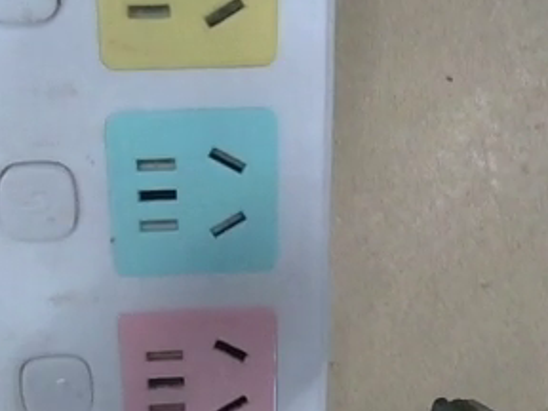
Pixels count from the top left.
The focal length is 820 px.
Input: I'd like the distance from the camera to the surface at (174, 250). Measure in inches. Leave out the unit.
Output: 6.6
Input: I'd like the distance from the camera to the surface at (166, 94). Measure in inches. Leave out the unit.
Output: 6.3
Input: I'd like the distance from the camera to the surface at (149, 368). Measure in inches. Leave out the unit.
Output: 6.8
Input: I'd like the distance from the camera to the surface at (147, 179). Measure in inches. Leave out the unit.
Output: 6.4
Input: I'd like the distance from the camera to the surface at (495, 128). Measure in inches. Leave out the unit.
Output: 8.0
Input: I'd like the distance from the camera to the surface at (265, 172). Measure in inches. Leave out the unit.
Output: 6.6
